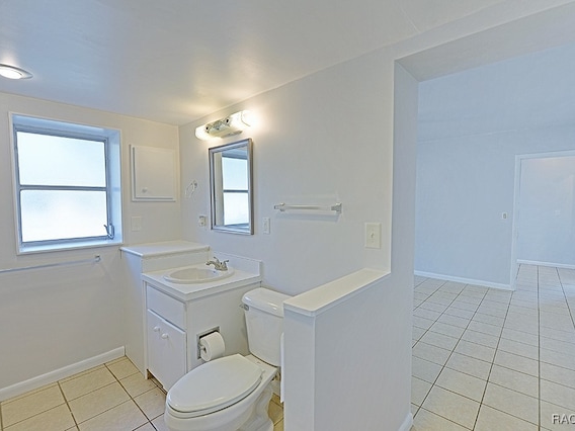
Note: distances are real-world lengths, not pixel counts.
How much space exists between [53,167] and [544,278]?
22.3 feet

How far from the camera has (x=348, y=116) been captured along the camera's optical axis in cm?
162

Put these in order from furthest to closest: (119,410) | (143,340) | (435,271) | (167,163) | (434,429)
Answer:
(435,271)
(167,163)
(143,340)
(119,410)
(434,429)

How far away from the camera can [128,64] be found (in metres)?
1.71

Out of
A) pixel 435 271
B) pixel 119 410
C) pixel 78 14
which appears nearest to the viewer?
pixel 78 14

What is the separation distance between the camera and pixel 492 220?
4209mm

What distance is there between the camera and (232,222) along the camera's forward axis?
2537 millimetres

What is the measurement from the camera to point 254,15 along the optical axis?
1231 millimetres

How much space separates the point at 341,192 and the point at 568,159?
20.4ft

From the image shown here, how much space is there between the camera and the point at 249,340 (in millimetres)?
1910

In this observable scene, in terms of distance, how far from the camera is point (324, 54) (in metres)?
1.54

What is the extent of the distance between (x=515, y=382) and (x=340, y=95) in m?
2.39

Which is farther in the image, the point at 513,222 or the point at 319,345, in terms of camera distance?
the point at 513,222

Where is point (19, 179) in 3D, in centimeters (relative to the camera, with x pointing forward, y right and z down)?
(238, -207, -28)

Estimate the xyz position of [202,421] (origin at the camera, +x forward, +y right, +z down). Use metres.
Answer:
(1.38, -0.39, 0.95)

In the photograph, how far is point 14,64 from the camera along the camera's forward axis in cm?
172

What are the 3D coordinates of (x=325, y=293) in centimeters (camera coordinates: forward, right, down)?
(116, 15, 31)

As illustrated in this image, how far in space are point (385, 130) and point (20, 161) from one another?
2762 mm

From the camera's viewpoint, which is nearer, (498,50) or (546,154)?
(498,50)

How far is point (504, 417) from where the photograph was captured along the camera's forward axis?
175 centimetres

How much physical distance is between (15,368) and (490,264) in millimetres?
5436

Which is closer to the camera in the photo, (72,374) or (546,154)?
(72,374)

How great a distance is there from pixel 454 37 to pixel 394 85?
11.8 inches
